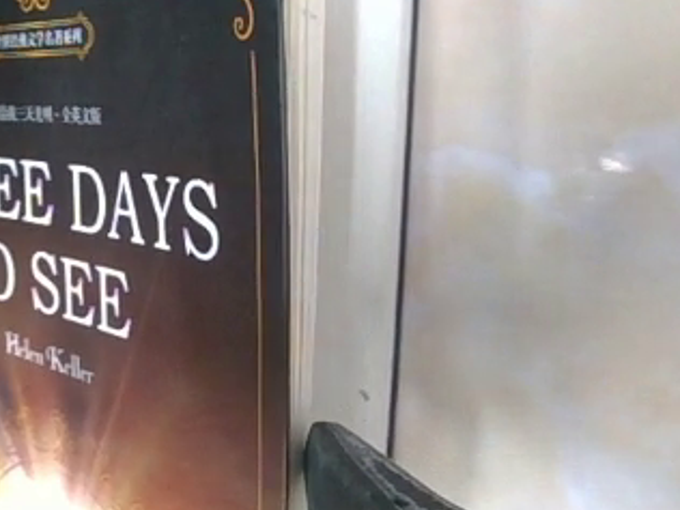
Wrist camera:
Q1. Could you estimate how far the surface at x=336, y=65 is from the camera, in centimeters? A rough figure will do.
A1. About 16 centimeters.

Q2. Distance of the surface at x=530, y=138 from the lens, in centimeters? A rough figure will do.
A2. About 16 centimeters.

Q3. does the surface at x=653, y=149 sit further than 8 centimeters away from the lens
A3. Yes.

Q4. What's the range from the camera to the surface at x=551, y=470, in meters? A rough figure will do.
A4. About 0.16 meters.

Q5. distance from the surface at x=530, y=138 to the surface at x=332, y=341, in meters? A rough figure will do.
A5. About 0.05 meters.

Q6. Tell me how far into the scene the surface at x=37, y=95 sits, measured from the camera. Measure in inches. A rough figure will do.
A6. About 7 inches.

